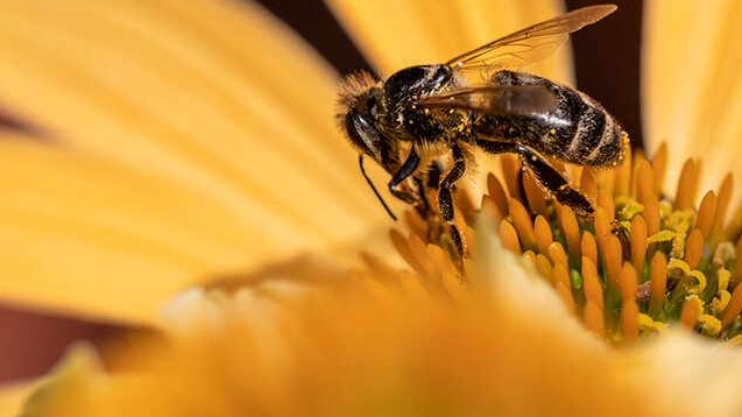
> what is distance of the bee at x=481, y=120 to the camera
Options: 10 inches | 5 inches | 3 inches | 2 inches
3 inches
